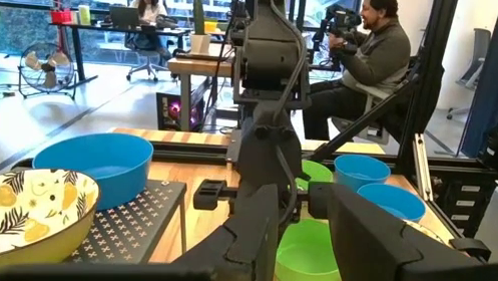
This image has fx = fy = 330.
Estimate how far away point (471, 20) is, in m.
3.449
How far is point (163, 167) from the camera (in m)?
0.729
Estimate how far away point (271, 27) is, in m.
0.365
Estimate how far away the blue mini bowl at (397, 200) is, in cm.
57.9
